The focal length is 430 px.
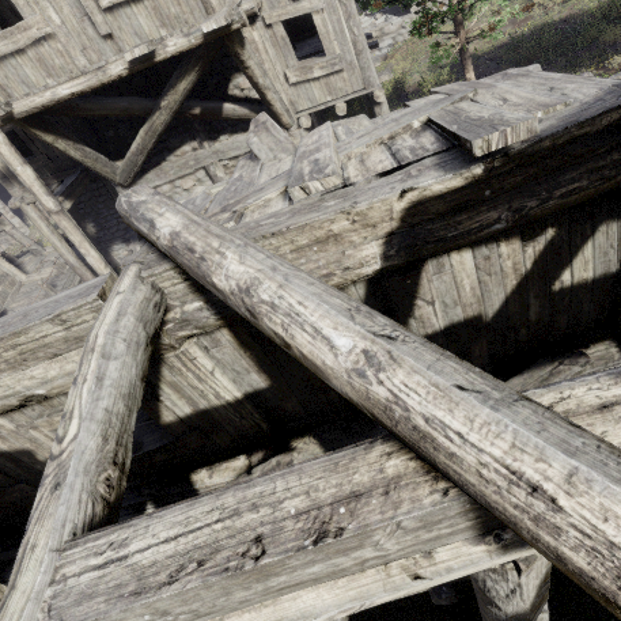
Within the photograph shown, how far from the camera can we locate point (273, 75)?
1035 cm

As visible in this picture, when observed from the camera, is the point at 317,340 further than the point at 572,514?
Yes

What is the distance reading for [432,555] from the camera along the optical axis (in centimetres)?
197

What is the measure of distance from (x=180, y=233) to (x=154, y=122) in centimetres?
799

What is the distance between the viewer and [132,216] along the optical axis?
4025 mm

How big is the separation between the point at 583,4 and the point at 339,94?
10.6m

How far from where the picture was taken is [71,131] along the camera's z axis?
13.8 metres

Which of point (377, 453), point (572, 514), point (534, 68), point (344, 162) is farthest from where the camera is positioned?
point (534, 68)

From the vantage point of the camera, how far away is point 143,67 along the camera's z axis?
8.30m

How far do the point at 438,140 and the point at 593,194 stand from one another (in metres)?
1.44

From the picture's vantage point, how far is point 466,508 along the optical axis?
1.72 metres

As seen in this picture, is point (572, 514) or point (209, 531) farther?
point (209, 531)

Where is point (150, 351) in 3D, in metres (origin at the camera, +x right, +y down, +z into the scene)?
(-1.20, 0.30, 3.51)

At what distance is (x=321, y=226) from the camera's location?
363cm

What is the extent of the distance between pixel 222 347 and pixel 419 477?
10.2 feet

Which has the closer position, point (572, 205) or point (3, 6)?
point (572, 205)

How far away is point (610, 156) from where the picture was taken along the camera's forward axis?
3.32m

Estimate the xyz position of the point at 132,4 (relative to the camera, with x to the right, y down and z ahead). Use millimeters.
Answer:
(-3032, -5312, 7747)

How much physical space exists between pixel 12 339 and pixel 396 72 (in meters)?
19.3

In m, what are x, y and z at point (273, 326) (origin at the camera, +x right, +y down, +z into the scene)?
(-0.18, 0.08, 2.37)

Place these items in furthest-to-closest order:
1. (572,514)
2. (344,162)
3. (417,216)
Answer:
1. (344,162)
2. (417,216)
3. (572,514)

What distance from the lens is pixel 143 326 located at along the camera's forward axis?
350 centimetres

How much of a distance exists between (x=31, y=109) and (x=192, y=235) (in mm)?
7885
